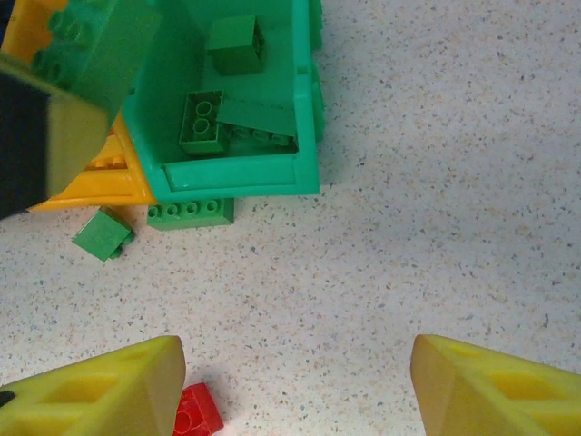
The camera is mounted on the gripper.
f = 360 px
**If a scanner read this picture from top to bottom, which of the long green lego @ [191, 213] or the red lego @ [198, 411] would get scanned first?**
the long green lego

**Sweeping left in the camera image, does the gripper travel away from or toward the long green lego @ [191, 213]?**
toward

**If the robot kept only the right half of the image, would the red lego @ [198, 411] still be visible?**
no

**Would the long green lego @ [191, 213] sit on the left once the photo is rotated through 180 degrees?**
no

